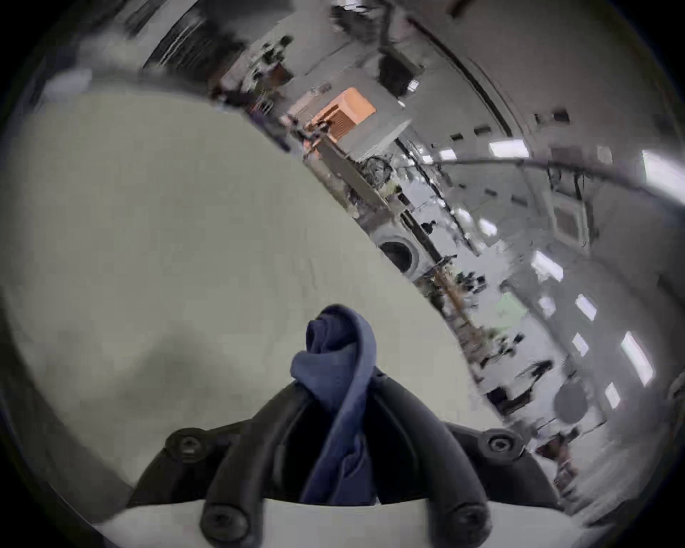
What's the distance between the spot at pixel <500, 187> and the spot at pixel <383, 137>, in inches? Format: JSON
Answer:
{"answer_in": 221.9}
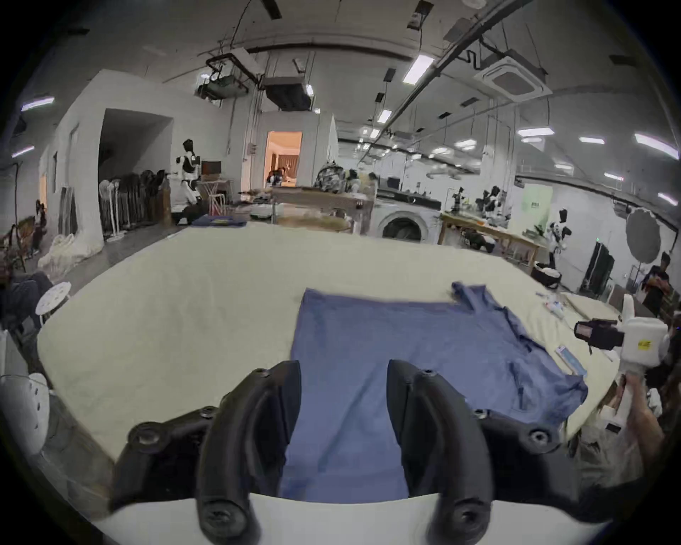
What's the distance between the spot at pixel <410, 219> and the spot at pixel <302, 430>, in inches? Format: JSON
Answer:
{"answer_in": 64.8}
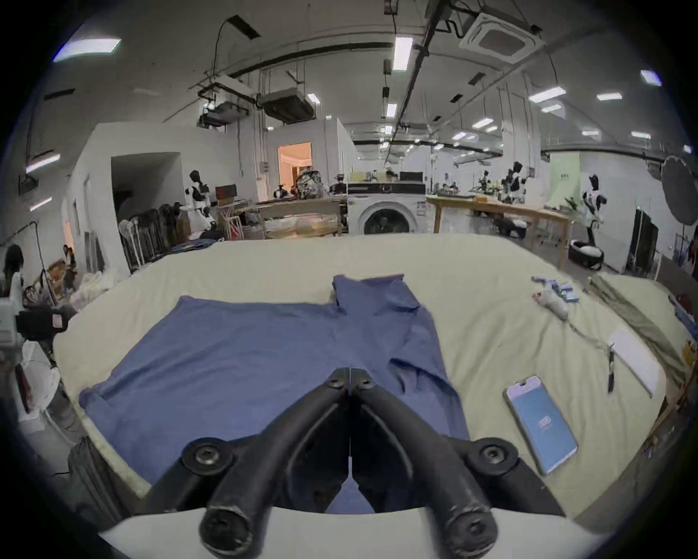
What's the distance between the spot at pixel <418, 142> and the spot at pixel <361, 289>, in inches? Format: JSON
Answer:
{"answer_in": 351.2}
